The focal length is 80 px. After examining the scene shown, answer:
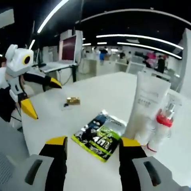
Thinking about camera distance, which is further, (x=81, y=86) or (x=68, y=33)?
(x=68, y=33)

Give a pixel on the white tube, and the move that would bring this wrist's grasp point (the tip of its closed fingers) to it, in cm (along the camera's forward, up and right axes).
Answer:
(143,107), offset (0.3, 4.1, 7.7)

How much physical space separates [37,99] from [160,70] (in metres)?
4.16

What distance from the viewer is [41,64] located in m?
0.66

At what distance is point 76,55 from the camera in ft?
1.93

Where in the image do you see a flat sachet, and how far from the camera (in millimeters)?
[99,135], 222 millimeters

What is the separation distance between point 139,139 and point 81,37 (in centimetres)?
497.4

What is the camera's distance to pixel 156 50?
2931 mm

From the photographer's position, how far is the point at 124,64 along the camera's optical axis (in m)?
2.35

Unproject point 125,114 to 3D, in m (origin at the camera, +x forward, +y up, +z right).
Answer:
(0.311, -0.075, 0.117)

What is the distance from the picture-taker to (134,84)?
64.5cm

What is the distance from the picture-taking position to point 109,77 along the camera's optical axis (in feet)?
2.61

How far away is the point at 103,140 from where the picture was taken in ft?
0.68

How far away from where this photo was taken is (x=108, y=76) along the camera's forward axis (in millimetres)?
806

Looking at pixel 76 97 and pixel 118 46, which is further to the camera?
pixel 118 46

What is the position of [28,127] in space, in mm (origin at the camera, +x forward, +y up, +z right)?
(215, -110, -237)

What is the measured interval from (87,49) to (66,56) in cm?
441.6

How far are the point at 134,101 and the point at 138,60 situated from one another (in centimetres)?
440.9

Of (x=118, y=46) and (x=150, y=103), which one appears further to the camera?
(x=118, y=46)
